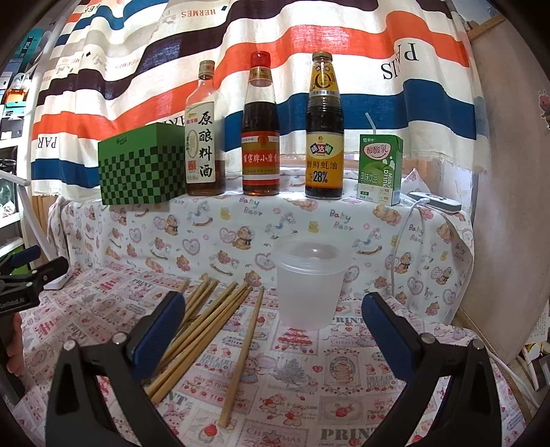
What is the true 3D distance from the translucent plastic cup at <309, 286> to the printed tablecloth at <309, 377>? A rough figure will do.
=> That's roughly 98 millimeters.
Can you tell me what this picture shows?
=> A gripper with dark rounded tips reaches over a cloth-covered surface holding wooden sticks and a translucent container, with bottles and boxes lined up on a ledge behind.
I want to know how far the translucent plastic cup at <309, 286> is from the camera. A rough figure will do.
=> Roughly 215 millimeters.
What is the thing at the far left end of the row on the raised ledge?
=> It's a green box with a dark checkered pattern on its front.
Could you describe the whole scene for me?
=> A table and a raised ledge behind it are draped in pale cloth with a busy printed pattern, and a striped curtain hangs at the back. Several thin wooden sticks and a cloudy plastic container sit on the table, while the ledge holds three tall labeled bottles and a couple of green boxes. Black gripper parts come in from the bottom of the view, and shelves and other equipment can be seen at the sides.
